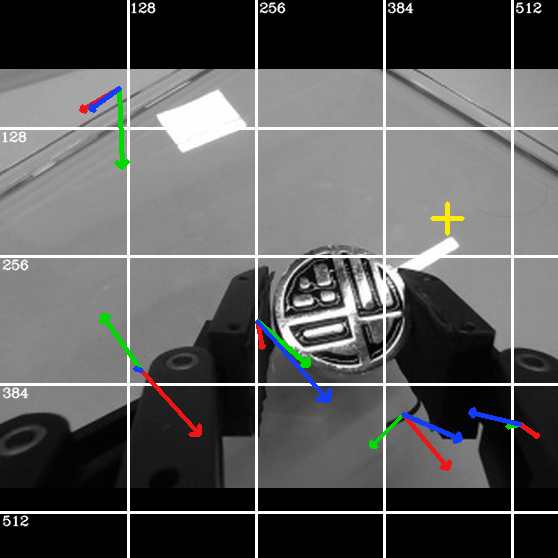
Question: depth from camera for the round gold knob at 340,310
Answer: The depth is 3.6 inches.

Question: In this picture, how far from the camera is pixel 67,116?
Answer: That's 6.8 inches.

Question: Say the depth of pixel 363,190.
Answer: I'd estimate 6.0 inches.

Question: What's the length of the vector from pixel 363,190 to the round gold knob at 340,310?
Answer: roughly 3.1 inches

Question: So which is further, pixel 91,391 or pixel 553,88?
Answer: Pixel 553,88, by depth.

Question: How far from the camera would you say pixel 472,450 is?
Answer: Its depth is about 4.4 inches.

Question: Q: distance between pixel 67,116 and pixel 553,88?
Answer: 9.1 inches or so.

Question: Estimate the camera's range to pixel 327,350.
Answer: Roughly 3.4 inches.

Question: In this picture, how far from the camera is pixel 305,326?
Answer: 3.5 inches from the camera.

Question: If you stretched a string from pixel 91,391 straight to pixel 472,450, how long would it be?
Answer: About 4.7 inches, straight-line.

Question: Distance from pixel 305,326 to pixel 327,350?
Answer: My estimate is 0.3 inches.

